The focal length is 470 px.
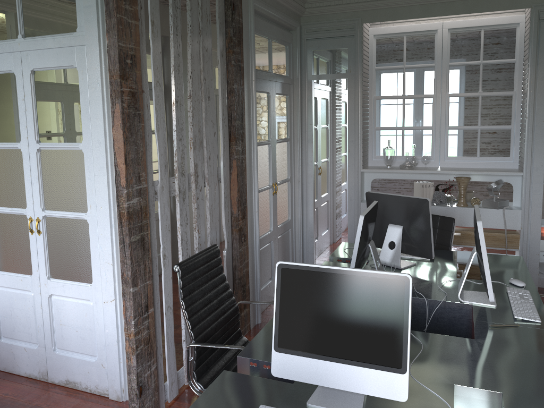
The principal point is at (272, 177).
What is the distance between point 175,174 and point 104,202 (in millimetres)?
447

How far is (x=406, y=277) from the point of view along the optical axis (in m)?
1.56

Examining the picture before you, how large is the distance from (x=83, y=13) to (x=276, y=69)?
6.87 feet

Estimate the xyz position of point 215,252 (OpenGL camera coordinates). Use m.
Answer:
(-0.32, -0.43, -2.68)

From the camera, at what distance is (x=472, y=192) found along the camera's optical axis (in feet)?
15.8

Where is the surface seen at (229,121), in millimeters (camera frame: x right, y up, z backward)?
(-323, 421, -3553)

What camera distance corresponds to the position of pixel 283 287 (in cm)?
172

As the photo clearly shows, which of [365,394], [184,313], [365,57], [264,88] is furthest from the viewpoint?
[365,57]

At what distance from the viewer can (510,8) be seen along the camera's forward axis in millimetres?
4180

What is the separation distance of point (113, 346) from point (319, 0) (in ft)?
11.9

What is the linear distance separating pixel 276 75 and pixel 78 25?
206 centimetres

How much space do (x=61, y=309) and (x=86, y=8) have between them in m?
1.89

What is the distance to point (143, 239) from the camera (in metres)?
2.54

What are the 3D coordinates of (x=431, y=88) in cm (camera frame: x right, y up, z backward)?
(164, 92, -484)

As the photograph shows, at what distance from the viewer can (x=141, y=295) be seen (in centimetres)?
253

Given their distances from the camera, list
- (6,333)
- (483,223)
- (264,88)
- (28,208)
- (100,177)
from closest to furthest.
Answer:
(100,177), (28,208), (6,333), (264,88), (483,223)

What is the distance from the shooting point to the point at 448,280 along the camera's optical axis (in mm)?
2871

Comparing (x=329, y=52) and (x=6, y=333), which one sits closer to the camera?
(x=6, y=333)

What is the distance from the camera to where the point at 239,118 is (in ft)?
11.8

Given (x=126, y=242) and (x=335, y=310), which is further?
(x=126, y=242)

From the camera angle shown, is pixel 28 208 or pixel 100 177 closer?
pixel 100 177

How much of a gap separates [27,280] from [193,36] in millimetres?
1944

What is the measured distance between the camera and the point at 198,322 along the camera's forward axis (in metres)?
2.40
